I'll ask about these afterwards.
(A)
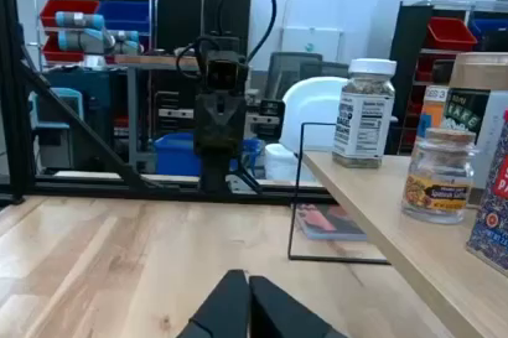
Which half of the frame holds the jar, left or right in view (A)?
Right
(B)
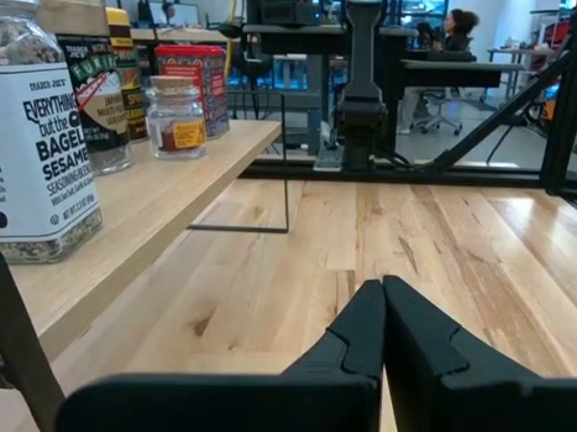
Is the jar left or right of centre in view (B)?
Left
